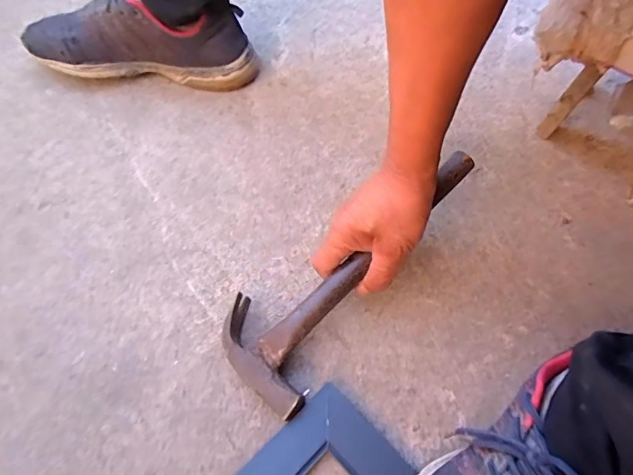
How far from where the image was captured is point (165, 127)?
22.86 inches

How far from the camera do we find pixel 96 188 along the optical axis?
538mm

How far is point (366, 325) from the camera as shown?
466mm

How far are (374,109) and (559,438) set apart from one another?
0.43 m

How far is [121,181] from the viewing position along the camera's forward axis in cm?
54.2

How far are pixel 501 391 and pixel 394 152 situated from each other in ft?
0.82

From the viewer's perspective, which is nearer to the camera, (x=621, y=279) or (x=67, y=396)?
(x=67, y=396)

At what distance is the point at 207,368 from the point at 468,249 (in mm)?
301

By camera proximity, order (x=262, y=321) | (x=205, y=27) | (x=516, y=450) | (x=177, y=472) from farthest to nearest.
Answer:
1. (x=205, y=27)
2. (x=262, y=321)
3. (x=177, y=472)
4. (x=516, y=450)

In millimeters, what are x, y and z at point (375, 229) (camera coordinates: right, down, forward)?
(53, -7, 406)

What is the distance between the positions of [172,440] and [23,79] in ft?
1.64

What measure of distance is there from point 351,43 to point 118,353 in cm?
50.0

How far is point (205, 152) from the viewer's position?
22.08 inches

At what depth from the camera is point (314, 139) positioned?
0.57 metres

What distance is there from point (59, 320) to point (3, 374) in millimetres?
63

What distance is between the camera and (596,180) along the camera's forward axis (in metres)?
0.55

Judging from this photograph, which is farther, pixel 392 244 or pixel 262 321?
pixel 262 321

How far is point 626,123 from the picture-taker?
492 millimetres

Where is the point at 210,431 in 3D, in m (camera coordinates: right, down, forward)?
(-0.095, 0.173, 0.417)

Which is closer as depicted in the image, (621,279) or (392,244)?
(392,244)

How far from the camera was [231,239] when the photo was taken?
1.670 feet

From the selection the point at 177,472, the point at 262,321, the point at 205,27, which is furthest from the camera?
the point at 205,27

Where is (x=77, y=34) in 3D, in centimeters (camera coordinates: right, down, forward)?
(-28.5, -24.2, 56.3)
